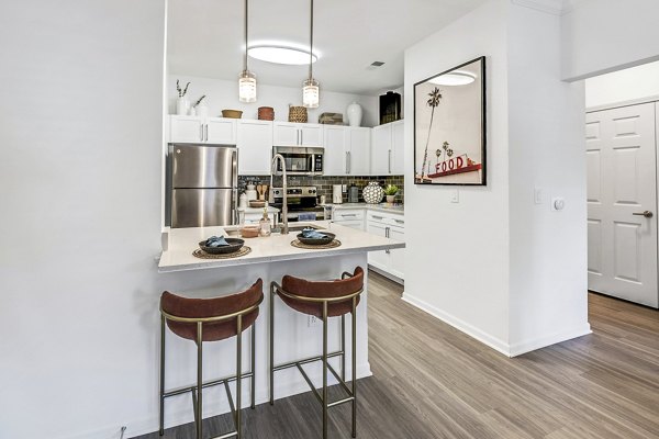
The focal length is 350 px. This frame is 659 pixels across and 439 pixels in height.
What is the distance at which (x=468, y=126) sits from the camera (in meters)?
2.84

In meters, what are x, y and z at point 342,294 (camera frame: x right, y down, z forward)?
(0.06, 0.37, 1.74)

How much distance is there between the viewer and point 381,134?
5160mm

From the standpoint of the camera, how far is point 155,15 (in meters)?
1.69

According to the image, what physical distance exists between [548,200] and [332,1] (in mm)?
2241

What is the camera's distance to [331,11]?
9.30 feet

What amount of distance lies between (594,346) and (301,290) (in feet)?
8.06

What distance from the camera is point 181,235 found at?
2328 mm

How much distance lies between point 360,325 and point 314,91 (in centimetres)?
158

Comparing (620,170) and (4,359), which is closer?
(4,359)

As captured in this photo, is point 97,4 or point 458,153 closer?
point 97,4

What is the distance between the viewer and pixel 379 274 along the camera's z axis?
4816 millimetres

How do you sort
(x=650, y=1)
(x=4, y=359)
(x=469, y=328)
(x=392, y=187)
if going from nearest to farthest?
(x=4, y=359) → (x=650, y=1) → (x=469, y=328) → (x=392, y=187)

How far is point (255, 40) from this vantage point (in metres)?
3.40

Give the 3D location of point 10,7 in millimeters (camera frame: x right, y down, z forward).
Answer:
(-1352, -901, 1502)

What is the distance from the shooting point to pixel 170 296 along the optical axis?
1.55 m

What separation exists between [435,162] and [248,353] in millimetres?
2268

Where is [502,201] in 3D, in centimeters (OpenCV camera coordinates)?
(127, -13, 261)

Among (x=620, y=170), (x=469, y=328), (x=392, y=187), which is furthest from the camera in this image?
(x=392, y=187)

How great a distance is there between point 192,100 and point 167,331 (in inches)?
144

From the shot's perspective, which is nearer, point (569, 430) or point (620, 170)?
point (569, 430)

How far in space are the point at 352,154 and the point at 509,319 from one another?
336 centimetres

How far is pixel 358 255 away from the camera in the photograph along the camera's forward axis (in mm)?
2260
